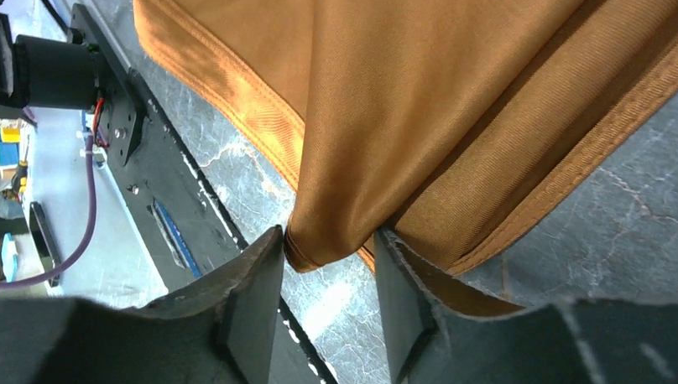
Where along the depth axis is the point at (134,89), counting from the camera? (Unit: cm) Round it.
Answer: About 32 cm.
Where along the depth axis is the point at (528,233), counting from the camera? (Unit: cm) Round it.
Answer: About 12 cm.
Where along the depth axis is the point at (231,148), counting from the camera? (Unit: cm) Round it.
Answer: About 23 cm.
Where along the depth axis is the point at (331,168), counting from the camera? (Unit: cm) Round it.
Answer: About 14 cm.
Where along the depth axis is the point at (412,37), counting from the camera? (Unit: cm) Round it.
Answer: About 13 cm.
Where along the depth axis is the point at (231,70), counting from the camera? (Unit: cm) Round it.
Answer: About 20 cm.
